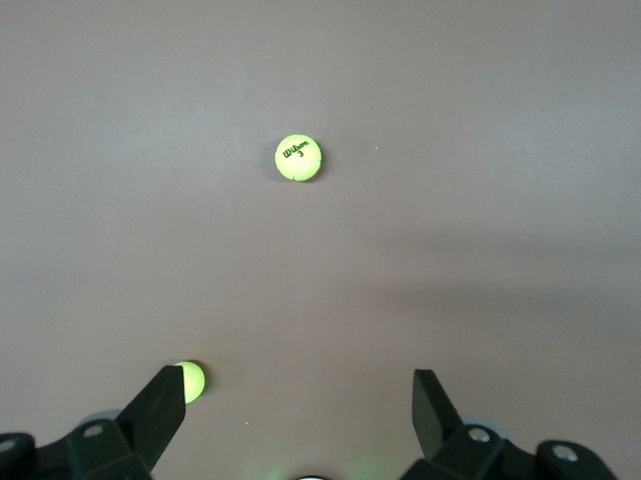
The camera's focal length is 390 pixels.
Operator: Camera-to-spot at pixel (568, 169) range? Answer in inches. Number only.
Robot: 24.0
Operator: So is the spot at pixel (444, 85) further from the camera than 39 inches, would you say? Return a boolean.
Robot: false
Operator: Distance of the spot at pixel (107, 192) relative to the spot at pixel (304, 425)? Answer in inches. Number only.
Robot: 20.7
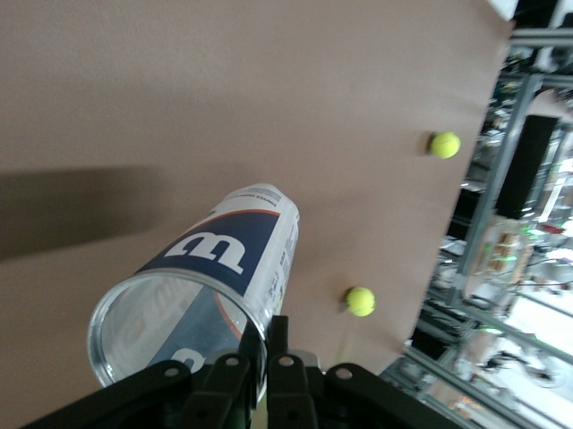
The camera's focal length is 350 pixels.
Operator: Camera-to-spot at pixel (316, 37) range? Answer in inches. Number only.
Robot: 19.5
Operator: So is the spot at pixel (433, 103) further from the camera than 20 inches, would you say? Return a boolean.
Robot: true
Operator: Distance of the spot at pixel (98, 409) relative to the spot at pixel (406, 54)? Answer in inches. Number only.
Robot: 29.7
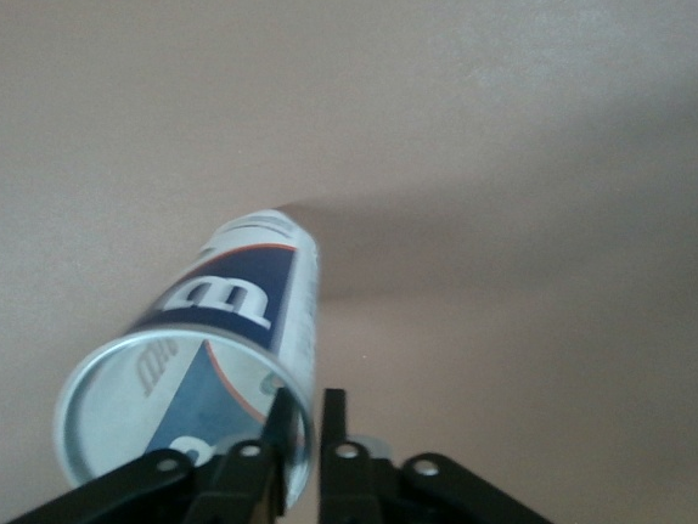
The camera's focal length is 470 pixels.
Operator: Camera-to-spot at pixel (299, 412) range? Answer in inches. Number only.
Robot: 5.8
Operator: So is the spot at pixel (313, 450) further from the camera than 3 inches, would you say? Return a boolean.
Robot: true
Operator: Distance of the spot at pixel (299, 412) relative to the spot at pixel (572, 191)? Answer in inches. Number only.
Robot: 10.5
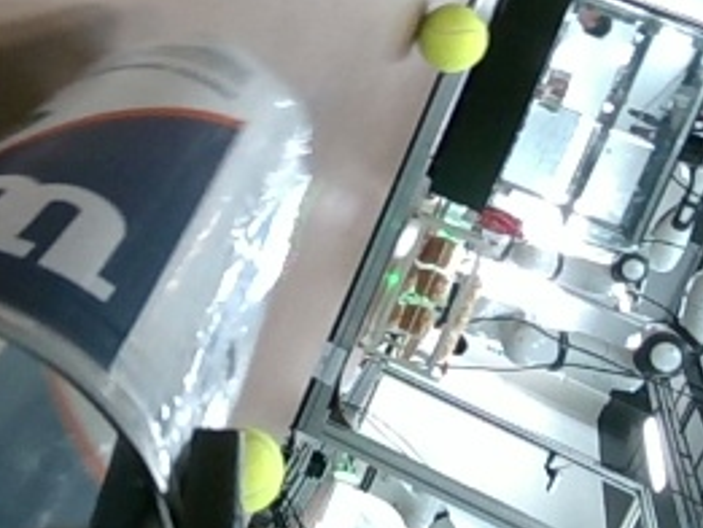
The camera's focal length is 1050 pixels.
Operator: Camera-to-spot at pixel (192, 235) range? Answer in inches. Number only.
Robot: 6.9
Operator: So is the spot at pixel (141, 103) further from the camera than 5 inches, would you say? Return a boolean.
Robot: true
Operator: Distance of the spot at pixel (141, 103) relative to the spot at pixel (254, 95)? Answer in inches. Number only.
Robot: 1.5
